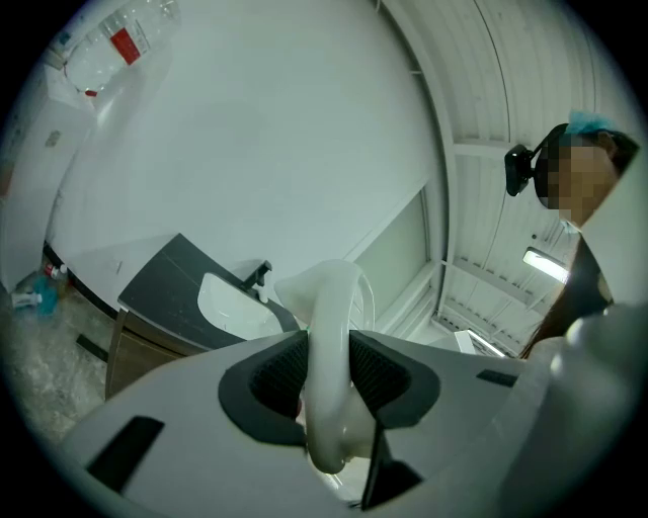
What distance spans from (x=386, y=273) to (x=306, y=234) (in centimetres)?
127.0

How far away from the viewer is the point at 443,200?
59.77 inches

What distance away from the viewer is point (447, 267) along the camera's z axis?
223.5cm

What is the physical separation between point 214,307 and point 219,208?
403 millimetres

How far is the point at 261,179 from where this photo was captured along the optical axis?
0.604 m

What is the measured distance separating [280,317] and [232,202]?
62.4 centimetres

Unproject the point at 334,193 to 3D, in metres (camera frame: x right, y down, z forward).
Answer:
(0.056, -0.356, 0.809)

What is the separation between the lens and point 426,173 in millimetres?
1167

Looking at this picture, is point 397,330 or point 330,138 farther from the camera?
point 397,330

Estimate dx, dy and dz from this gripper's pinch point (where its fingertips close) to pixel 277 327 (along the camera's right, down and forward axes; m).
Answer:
(-0.238, 0.292, 0.590)

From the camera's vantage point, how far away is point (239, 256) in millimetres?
687

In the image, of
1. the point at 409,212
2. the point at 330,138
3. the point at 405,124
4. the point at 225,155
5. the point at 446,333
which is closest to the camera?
the point at 225,155

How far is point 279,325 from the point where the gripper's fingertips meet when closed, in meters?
0.710

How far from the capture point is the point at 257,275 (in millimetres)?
673

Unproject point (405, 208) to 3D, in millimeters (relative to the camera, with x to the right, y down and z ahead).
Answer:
(845, -511, 1447)

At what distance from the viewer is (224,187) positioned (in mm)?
540

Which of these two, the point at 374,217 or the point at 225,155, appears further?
the point at 374,217

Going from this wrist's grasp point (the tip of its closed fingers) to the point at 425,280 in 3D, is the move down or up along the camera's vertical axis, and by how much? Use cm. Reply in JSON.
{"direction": "down", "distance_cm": 32.8}

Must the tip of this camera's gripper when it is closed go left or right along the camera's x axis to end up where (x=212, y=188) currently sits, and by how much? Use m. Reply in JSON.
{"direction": "left", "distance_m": 0.471}

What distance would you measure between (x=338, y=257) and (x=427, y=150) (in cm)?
128.9

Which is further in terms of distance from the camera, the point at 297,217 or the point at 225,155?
the point at 297,217

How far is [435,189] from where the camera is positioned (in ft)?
4.409

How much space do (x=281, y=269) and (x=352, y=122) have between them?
919mm

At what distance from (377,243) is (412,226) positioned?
63.2 cm

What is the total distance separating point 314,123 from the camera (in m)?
0.598

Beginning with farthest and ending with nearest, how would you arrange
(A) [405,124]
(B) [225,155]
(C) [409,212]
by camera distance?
(C) [409,212]
(A) [405,124]
(B) [225,155]

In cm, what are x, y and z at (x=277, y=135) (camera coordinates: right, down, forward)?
(-20.5, -54.2, 55.2)
